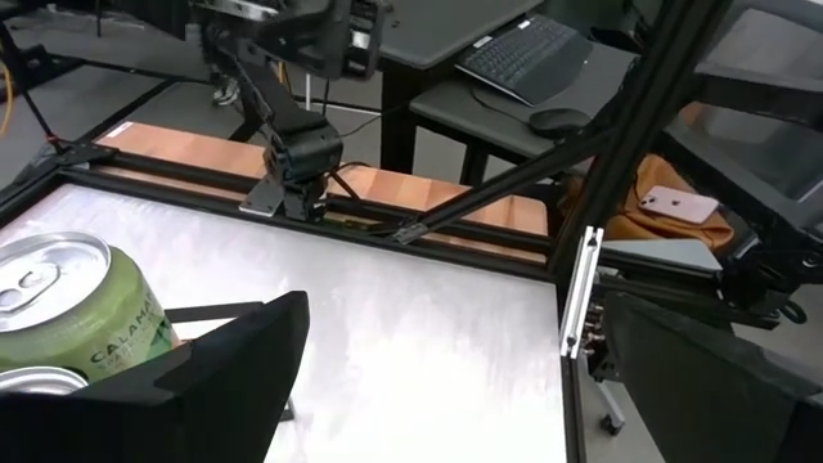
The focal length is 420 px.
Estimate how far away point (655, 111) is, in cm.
37.2
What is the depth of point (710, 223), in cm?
83.9
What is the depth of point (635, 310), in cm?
9.2
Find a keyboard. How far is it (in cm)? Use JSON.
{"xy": [527, 62], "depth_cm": 83.9}
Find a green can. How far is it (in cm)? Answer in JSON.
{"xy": [84, 322], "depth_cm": 16.7}
